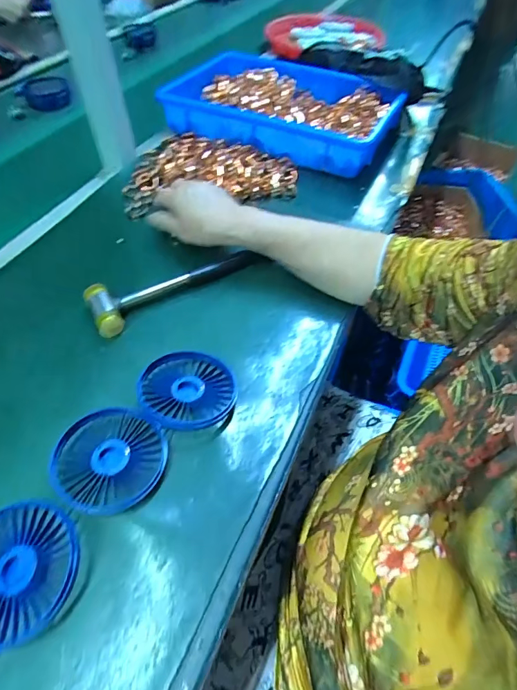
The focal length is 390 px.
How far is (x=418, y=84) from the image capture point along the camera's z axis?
0.72m

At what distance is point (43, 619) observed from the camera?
0.25m

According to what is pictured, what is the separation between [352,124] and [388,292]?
0.43 meters

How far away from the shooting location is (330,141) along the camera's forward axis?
553mm

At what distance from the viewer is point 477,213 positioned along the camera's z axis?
4.602 feet

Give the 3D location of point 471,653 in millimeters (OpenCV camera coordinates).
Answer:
(97, 140, 178)

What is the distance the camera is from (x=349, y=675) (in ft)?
0.74

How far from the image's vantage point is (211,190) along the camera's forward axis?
427mm

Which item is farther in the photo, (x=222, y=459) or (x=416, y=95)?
(x=416, y=95)

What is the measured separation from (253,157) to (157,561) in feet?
1.81

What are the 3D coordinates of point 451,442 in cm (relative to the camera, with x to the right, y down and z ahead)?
(13.0, 6.6, 26.4)

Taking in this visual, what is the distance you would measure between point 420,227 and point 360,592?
128.1 cm

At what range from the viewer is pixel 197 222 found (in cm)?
42.8

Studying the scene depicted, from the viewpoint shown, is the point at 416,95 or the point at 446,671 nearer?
the point at 446,671

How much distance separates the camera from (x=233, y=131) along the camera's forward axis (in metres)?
0.61

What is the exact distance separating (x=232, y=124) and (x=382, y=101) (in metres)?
0.29

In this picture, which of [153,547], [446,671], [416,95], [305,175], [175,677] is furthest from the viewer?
[416,95]

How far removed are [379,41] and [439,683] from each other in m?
1.40

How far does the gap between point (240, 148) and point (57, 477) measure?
1.718 feet

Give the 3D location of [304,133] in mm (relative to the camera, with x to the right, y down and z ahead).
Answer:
(66, -302, 558)

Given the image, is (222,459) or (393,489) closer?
(393,489)

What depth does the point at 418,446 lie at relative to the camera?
0.28m

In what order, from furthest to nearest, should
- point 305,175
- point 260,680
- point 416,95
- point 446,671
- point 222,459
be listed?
point 416,95, point 305,175, point 260,680, point 222,459, point 446,671
